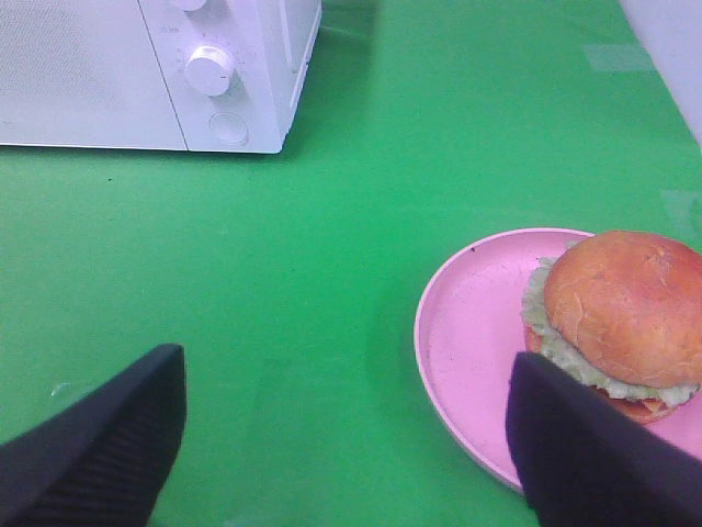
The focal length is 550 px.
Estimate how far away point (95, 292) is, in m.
0.446
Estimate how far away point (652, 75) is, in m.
0.613
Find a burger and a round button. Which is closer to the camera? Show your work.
Burger: at (612, 307), depth ~ 27.8 cm
Round button: at (230, 129), depth ~ 49.8 cm
Compare the depths: 27.8 < 49.8
Closer: burger
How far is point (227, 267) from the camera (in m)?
0.457
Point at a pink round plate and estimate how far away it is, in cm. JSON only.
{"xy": [468, 329], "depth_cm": 39.9}
